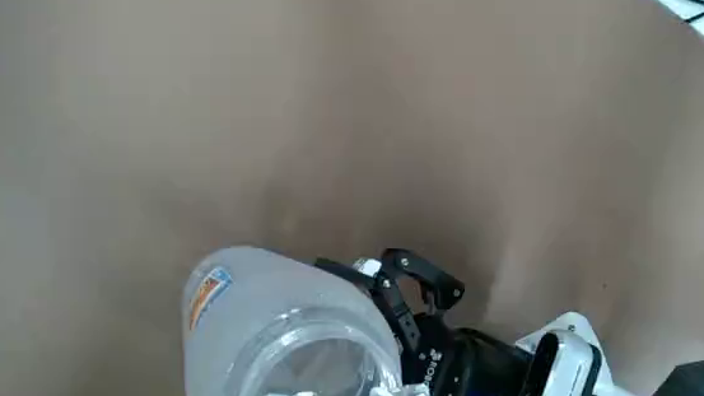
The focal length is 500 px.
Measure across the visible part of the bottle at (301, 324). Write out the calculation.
Physical size: about 8.5 cm
Opposite edges: (185, 353), (375, 307)
Size in the image = sqrt((375 - 185)^2 + (353 - 307)^2) = 195 px
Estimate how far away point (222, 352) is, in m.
0.182
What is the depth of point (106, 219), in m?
0.352
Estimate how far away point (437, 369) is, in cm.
33.1
